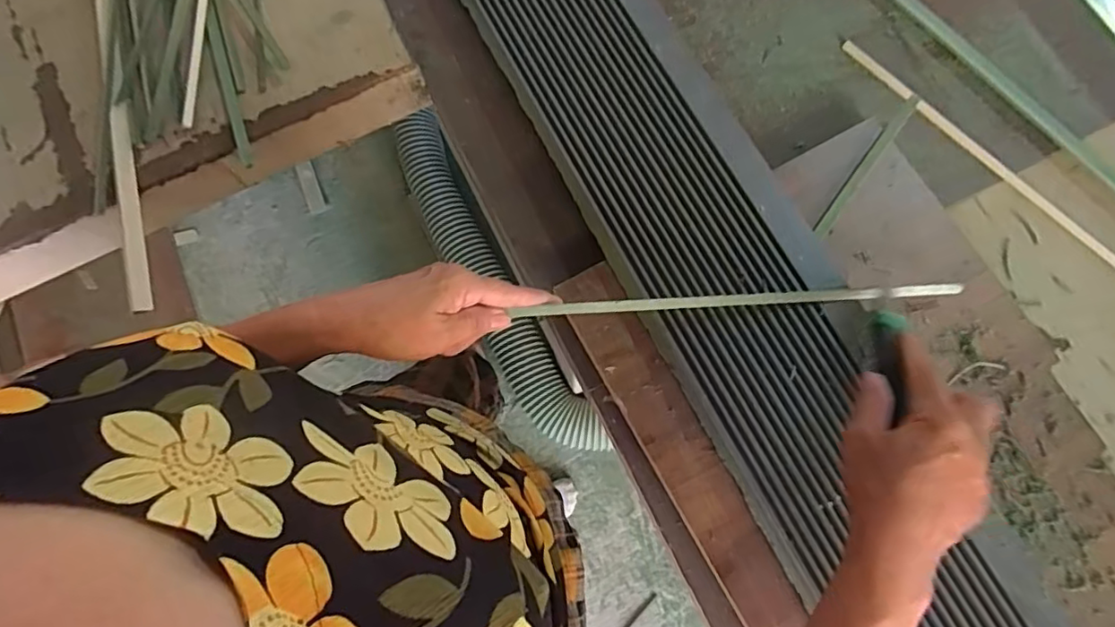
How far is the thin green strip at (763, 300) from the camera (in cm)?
44.1
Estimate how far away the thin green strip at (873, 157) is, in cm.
50.3
